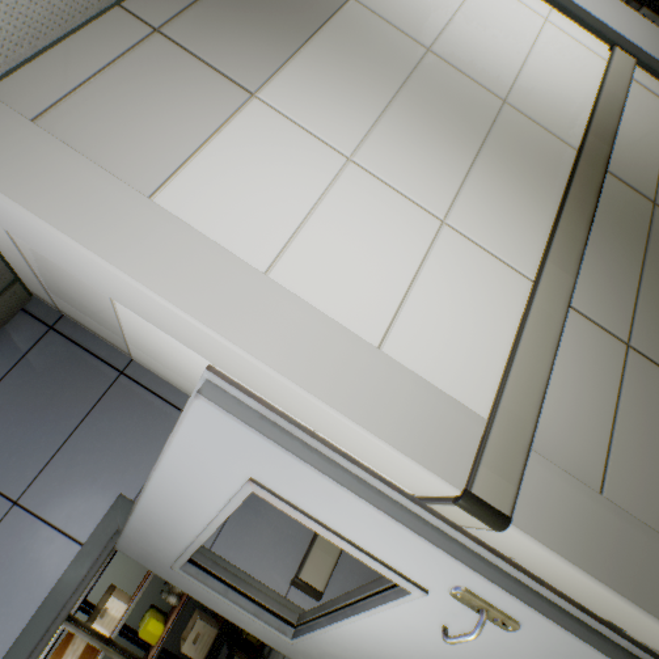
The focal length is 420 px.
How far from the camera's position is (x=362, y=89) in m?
2.03

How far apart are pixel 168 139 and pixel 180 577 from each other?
196 centimetres

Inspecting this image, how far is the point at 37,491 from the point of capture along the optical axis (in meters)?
2.06

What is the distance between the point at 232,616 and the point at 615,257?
2.58 meters

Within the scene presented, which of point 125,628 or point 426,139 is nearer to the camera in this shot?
point 426,139

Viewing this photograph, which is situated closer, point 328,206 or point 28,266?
point 328,206

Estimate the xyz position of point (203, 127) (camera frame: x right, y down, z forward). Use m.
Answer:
(-0.51, -0.82, 1.65)

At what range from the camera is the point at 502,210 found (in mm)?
2046

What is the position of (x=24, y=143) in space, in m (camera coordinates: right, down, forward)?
(-1.05, -0.64, 1.35)

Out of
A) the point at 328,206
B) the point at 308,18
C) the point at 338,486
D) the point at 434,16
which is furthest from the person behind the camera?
the point at 434,16

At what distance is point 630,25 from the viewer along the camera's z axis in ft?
9.72

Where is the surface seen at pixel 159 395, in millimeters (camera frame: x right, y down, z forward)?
(-1016, 389, 2419)

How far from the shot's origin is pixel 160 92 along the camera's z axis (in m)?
1.64

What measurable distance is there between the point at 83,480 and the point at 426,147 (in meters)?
2.44

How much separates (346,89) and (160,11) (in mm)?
896

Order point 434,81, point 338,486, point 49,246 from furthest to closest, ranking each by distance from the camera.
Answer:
point 434,81 → point 49,246 → point 338,486

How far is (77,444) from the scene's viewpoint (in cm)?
219

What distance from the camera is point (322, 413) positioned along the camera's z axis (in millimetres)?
1437

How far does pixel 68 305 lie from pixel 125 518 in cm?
116

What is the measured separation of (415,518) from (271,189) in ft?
4.19

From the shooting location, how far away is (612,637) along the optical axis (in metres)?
1.33

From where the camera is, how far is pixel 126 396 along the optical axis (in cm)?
236

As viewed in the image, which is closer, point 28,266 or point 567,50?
point 28,266
